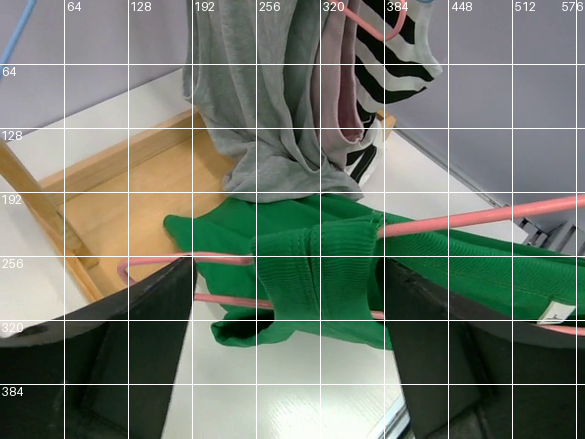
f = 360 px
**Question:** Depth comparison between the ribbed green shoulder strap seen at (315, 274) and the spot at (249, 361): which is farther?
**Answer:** the spot at (249, 361)

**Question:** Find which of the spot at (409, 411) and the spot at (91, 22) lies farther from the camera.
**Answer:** the spot at (91, 22)

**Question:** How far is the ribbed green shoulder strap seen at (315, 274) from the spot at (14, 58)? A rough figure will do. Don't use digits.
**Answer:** sixty-three centimetres

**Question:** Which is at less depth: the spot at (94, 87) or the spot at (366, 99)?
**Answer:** the spot at (366, 99)

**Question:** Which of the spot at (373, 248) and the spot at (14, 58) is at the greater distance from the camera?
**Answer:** the spot at (14, 58)

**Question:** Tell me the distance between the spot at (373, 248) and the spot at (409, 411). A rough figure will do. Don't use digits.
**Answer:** six centimetres

